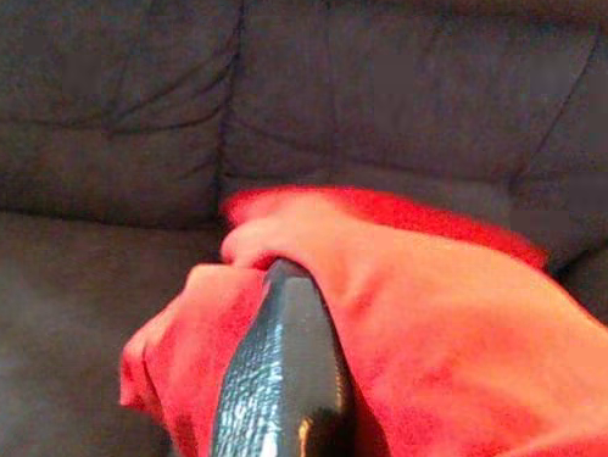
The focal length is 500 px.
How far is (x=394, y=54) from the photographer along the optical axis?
0.54m

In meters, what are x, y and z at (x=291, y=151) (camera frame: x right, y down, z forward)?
(-0.013, -0.089, 0.579)

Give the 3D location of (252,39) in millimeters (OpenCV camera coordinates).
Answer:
(-56, -210, 549)

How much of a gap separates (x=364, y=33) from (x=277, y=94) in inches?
4.57

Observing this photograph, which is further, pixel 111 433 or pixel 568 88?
pixel 568 88

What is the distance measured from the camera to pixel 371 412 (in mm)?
62

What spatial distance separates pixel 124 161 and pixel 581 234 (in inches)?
21.58

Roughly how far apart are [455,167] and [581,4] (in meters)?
0.21

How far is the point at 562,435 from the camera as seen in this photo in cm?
5.6

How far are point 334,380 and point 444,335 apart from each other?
16mm

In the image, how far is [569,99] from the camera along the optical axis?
550 millimetres

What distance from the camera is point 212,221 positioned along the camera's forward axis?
62.2cm

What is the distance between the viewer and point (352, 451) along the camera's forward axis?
0.200 ft

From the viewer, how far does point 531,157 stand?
570 millimetres

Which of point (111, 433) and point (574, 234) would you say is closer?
point (111, 433)

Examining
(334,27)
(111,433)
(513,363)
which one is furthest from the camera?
(334,27)

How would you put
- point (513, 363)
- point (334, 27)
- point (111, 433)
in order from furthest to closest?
point (334, 27) > point (111, 433) > point (513, 363)

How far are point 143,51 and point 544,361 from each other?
563 millimetres

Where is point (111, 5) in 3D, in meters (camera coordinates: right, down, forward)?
(-0.206, -0.240, 0.529)

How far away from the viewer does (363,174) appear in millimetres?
578

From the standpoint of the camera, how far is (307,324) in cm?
6.9

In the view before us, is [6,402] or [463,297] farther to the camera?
[6,402]

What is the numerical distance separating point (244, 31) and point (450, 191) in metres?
0.30
